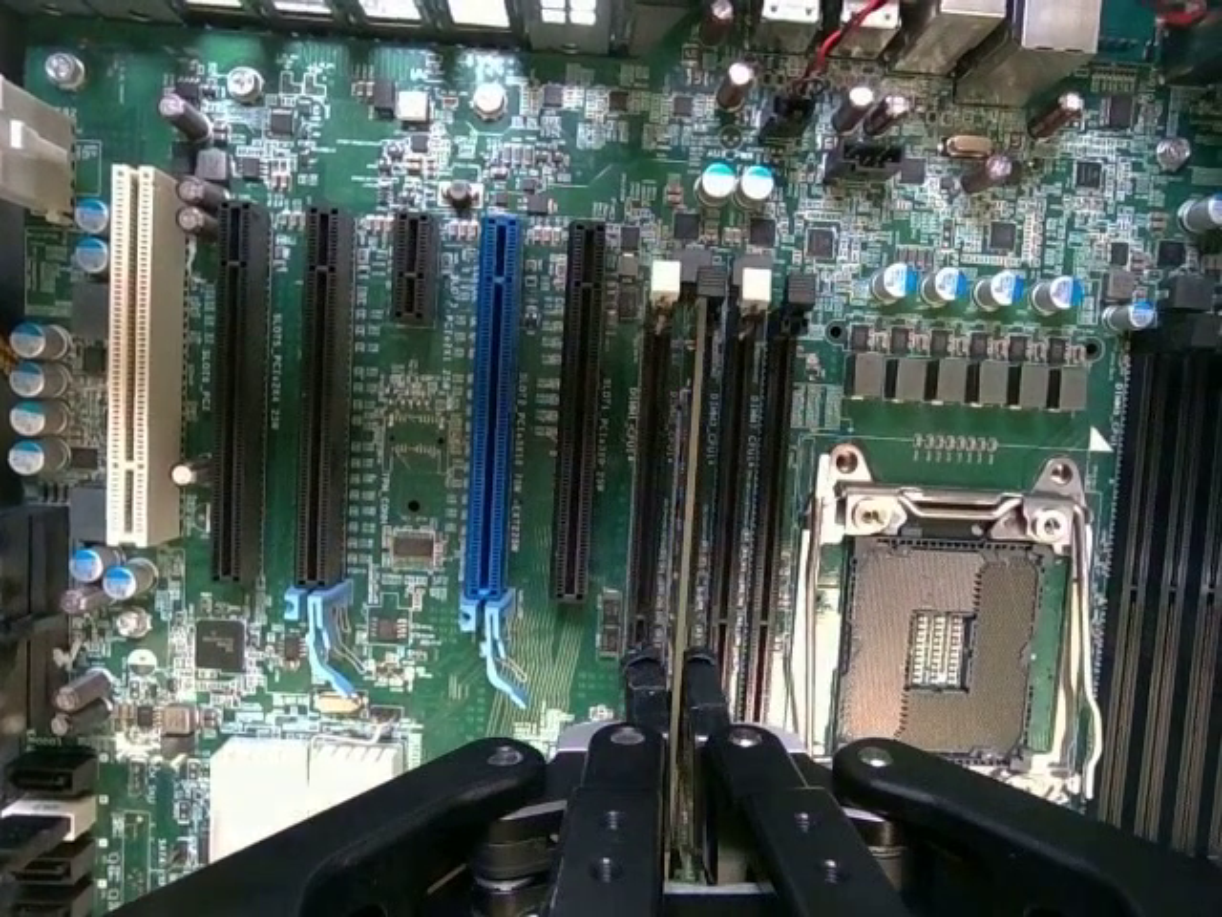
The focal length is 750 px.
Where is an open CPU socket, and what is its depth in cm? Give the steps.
Pixel: (944, 650)
Edges: (799, 611), (1089, 630)
Span in pixels = sqrt((1089 - 799)^2 + (630 - 611)^2) = 291 px
Actual span: about 7.5 cm
Distance from the camera = focal length * actual span / span in pixels = 750 * 7.5 / 291 = 19.3 cm
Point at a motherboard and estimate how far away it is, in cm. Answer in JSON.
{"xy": [421, 440], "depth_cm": 18.6}
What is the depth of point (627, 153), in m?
0.183
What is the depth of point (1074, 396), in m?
0.183
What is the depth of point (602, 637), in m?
0.190
